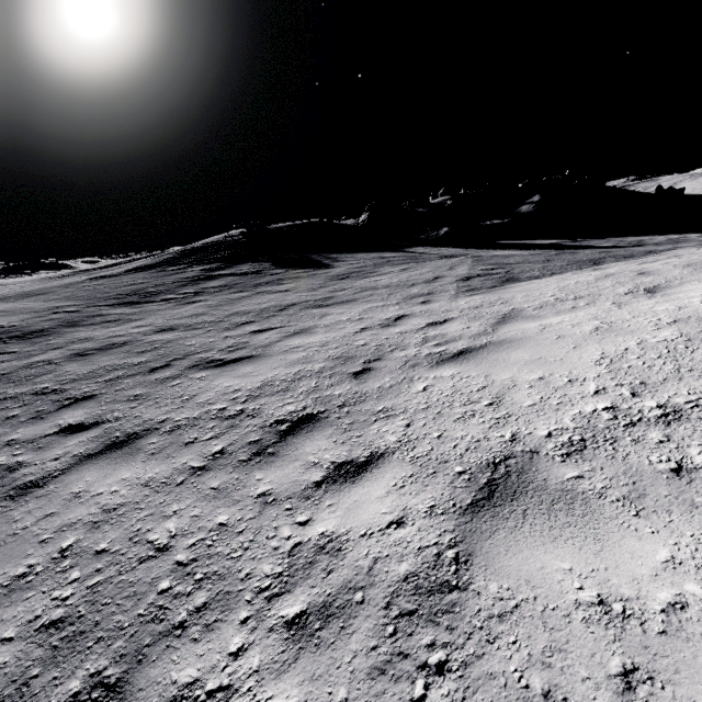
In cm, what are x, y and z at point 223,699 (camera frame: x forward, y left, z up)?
(164, 60, -163)

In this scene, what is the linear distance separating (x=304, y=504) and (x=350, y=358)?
298 centimetres

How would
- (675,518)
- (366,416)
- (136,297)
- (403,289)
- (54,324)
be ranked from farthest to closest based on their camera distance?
1. (136,297)
2. (54,324)
3. (403,289)
4. (366,416)
5. (675,518)

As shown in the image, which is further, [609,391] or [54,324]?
[54,324]

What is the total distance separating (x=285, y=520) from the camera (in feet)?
8.57

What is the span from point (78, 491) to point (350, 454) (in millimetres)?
2645

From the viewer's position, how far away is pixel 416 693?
145cm

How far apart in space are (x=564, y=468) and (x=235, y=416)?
3450 mm

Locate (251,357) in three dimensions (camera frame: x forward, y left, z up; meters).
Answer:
(6.46, 1.83, -0.11)

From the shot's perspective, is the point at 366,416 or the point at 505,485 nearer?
the point at 505,485

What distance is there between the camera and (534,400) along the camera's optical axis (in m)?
3.14

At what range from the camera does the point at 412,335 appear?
19.9 ft

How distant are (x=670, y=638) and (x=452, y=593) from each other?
0.85 meters

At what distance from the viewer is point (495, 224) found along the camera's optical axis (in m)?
64.6

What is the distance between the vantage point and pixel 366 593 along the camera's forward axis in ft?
6.28

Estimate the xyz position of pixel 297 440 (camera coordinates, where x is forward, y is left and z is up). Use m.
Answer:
(3.57, 0.54, -0.91)

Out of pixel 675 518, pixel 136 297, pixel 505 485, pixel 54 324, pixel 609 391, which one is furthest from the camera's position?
pixel 136 297

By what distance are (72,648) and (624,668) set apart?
274cm

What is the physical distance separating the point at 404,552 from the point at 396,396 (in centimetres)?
207

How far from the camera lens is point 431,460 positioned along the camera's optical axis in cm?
280

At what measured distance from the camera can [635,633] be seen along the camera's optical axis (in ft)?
4.66

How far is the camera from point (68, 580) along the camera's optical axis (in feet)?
7.95

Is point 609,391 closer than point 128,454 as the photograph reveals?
Yes
